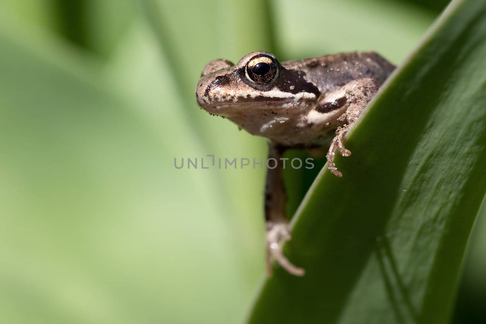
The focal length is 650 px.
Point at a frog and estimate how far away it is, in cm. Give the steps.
Location: (292, 114)
Edges: (267, 270), (316, 58)
Apparent span = √((316 - 267)² + (270 - 58)²) = 218 px
Real span ≈ 2.6 cm
Depth = focal length · real span / apparent span = 650 · 2.6 / 218 = 7.8 cm
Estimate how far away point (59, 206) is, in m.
0.093
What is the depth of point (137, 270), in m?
0.089
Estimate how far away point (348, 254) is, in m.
0.068
